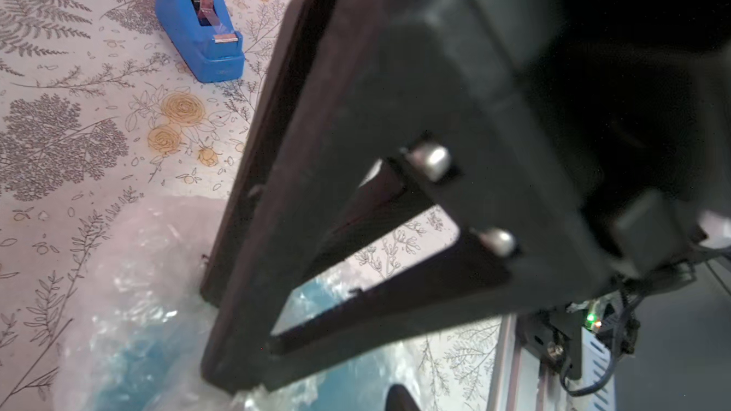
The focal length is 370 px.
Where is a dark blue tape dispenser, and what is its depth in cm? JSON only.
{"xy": [200, 27], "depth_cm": 35.2}
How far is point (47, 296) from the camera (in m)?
0.233
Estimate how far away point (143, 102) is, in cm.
33.1
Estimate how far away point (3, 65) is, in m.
0.301
